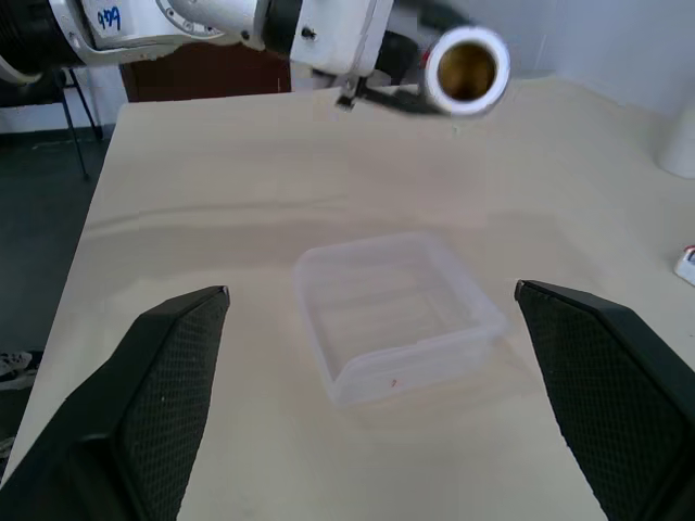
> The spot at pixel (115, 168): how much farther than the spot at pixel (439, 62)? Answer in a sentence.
It's 11.4 inches deeper.
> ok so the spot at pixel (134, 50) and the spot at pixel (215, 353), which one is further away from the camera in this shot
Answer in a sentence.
My answer is the spot at pixel (134, 50).
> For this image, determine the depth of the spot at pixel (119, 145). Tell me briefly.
20.6 inches from the camera.
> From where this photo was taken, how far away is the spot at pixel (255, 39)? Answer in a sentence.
Its depth is about 8.9 inches.
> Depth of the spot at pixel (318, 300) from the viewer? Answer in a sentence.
I'd say 12.3 inches.
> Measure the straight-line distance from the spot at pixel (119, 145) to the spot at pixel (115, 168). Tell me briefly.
Roughly 2.5 inches in a straight line.
